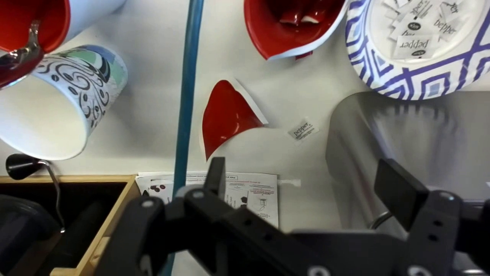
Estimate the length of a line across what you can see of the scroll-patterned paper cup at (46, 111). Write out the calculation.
Actual size: about 12.1 cm
Edge pixels: (21, 151), (91, 45)
Size in pixels = sqrt((91 - 21)^2 + (151 - 45)^2) = 127 px
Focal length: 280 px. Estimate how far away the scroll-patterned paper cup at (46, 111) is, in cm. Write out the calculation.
Distance = focal length * actual size / size in pixels = 280 * 12.1 / 127 = 26.7 cm
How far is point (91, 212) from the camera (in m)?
0.40
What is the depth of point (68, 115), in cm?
26.0
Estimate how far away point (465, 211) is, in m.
0.11
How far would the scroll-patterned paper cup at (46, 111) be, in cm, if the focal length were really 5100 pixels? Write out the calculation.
Distance = focal length * actual size / size in pixels = 5100 * 12.1 / 127 = 485.9 cm
